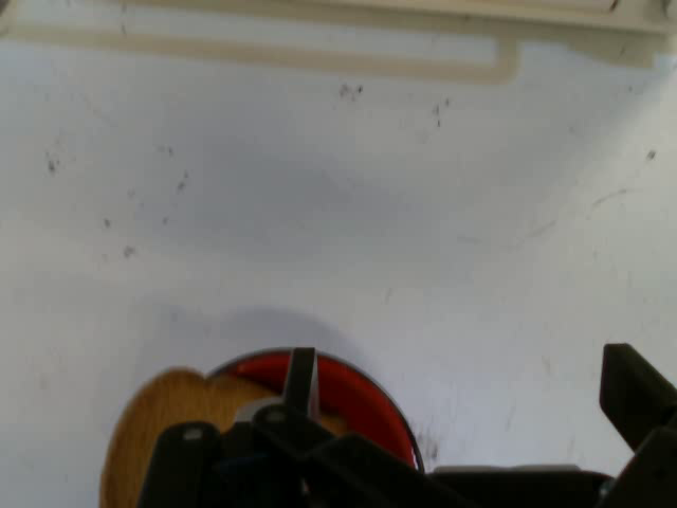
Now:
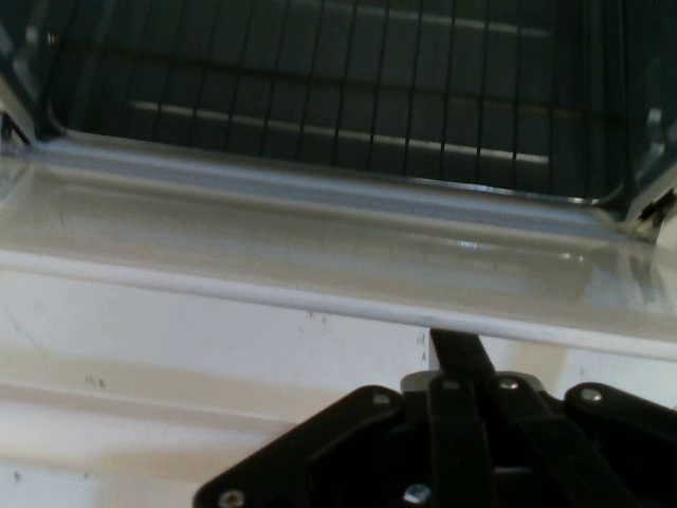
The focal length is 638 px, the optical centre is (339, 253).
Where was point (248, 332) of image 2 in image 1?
[291, 106]
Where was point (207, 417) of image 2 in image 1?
[263, 168]
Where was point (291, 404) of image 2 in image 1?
[331, 157]
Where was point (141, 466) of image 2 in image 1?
[213, 203]
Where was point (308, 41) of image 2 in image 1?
out of view
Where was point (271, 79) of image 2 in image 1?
out of view
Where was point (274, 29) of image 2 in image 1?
out of view
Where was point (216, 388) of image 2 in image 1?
[268, 147]
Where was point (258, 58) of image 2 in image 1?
out of view
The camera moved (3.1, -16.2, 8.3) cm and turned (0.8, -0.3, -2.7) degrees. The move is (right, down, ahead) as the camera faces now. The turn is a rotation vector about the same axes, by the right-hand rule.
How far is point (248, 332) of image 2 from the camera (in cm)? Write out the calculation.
In image 1: (291, 106)
Lens distortion: small
Without the rotation = (291, 106) rotated by (-0.8, 0.3, 2.7) degrees = (301, 113)
Disparity in y = 113 − 332 = -219 px
Pixels from centre = 113 − 253 = -140 px
Depth = (focal length × move down − pixels from centre × move ahead) / disparity = (638 × (-16.2) − (-140) × 8.3) / (-219) = (-10335.6 − (-1162)) / (-219) = -9173.6 / (-219) = 41.9 cm
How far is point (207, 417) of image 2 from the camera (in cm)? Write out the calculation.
In image 1: (263, 168)
Lens distortion: small
Without the rotation = (263, 168) rotated by (-0.8, 0.3, 2.7) degrees = (270, 174)
Disparity in y = 174 − 417 = -243 px
Pixels from centre = 174 − 253 = -79 px
Depth = (focal length × move down − pixels from centre × move ahead) / disparity = (638 × (-16.2) − (-79) × 8.3) / (-243) = (-10335.6 − (-655.7)) / (-243) = -9679.9 / (-243) = 39.8 cm
